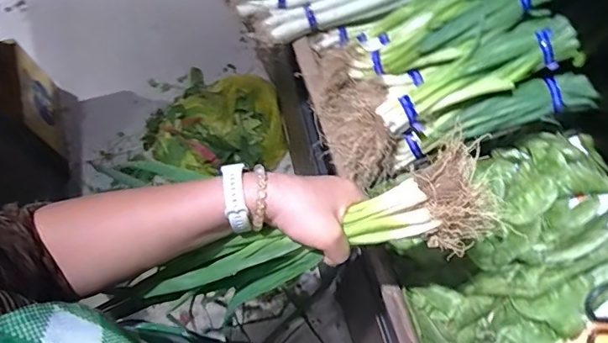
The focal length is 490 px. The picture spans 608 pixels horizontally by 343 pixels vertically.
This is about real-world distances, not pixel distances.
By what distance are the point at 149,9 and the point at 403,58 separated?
5.008 ft

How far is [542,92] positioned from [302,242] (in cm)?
37.9

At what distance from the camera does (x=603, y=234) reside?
64.8 centimetres

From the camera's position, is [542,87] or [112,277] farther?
[542,87]

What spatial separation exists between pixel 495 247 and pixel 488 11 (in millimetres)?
306

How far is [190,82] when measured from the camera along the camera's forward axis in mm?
1596

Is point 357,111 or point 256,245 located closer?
point 256,245

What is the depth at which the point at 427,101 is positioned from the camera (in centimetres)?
61.0

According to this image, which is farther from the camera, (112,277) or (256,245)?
(256,245)

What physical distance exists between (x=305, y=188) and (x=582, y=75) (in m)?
0.40

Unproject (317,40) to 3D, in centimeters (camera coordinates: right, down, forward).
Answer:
(2.3, -21.3, 79.9)

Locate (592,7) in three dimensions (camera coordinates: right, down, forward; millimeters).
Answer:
(330, -188, 560)

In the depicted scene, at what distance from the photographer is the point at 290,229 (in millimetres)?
430

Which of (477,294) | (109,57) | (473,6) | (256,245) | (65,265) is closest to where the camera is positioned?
(65,265)

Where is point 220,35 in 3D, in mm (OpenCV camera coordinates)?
(-353, -573, 2066)

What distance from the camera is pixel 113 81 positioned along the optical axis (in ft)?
6.96

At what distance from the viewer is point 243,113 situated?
58.81 inches

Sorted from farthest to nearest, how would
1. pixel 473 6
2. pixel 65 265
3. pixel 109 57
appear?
pixel 109 57 > pixel 473 6 > pixel 65 265

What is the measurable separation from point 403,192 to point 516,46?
28.5cm

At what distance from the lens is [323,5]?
0.77 m

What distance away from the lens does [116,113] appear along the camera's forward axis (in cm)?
155.4

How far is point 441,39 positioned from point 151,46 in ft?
5.51

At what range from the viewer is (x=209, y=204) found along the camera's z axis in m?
0.42
